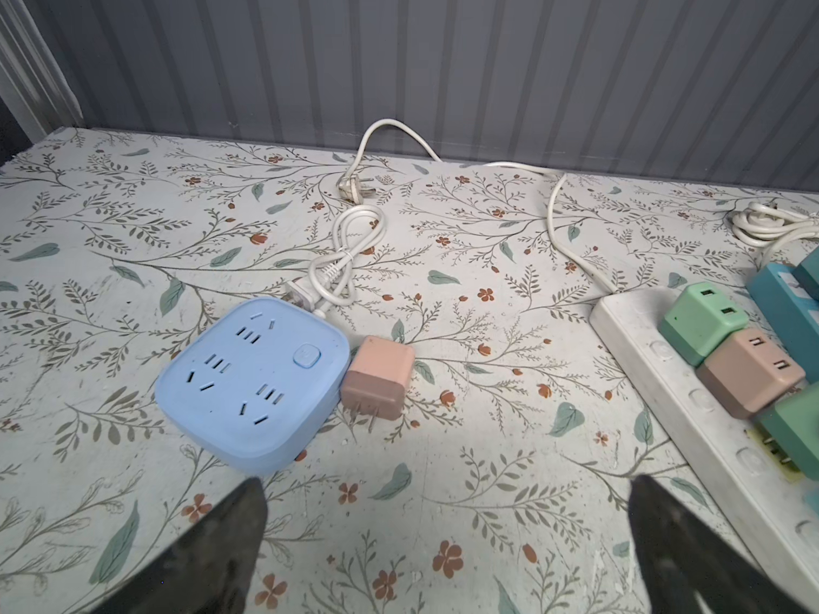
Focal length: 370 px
Looking at this photo directly, which side of the picture is the plug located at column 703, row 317 on, right or left?
Answer:
right
Taking max over x of the image's centre point and the white power strip, which would be picked, the object or the centre?
Answer:
the object
Would cropping away the right half of this picture keep the white power strip in view?
Answer:
no
Sweeping your eyes across from the left edge, would the plug be seen after or before the midpoint?
Answer:
after
